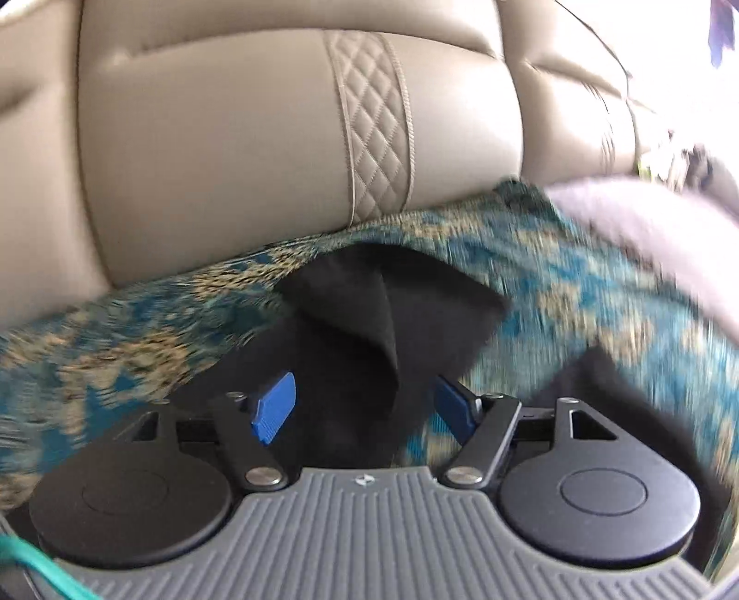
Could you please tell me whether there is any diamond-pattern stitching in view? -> Yes, there is a strip of diamond-pattern stitching on the padded backrest.
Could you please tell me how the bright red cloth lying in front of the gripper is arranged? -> The cloth is actually dark grey or black, and it's partly folded over.
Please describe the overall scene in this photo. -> A gripper with dark, rounded parts and a ribbed grey body is at the bottom of the view, facing what looks like a sofa. The sofa has padded beige backrests and a blue-green patterned fabric over the seat. A dark cloth lies partly folded on the fabric, and the right side of the background is bright and blurry.
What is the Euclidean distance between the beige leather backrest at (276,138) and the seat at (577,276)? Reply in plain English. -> distance from the beige leather backrest at (276,138) to the seat at (577,276) is roughly 34.0cm
